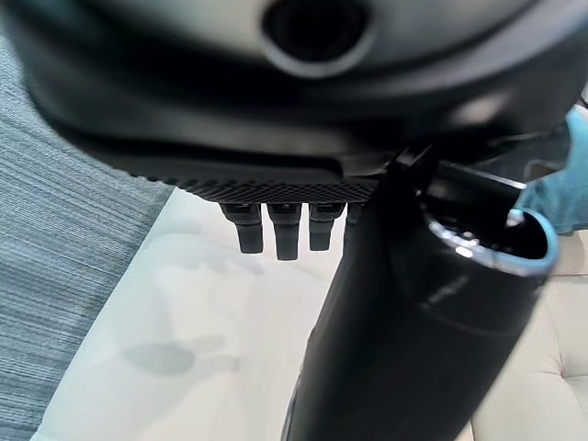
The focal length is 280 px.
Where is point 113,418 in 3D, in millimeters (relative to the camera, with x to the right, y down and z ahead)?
(-160, 154, 227)

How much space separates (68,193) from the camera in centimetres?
59.5

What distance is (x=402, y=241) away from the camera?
0.06m

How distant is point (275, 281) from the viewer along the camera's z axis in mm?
319

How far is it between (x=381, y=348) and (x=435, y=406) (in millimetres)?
22

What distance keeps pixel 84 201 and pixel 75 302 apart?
216 mm

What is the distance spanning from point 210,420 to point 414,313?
0.25m

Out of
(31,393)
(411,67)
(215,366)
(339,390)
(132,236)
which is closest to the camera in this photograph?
(411,67)

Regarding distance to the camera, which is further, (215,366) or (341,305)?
(215,366)

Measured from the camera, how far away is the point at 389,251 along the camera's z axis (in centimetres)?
6.5

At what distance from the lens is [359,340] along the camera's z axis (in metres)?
0.07

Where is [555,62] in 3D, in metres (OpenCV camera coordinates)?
(0.043, -0.030, 0.048)

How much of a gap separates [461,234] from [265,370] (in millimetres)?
270

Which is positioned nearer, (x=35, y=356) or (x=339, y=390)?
(x=339, y=390)

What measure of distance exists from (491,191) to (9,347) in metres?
0.72

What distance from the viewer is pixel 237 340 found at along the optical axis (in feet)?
0.90

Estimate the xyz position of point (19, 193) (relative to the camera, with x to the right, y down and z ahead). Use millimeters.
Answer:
(-571, -75, 544)

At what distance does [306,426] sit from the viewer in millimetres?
90

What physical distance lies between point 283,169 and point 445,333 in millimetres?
53

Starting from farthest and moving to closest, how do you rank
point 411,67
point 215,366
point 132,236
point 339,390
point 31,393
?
point 132,236 → point 31,393 → point 215,366 → point 339,390 → point 411,67

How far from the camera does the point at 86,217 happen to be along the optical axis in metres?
0.60

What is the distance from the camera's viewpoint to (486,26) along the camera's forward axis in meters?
0.04
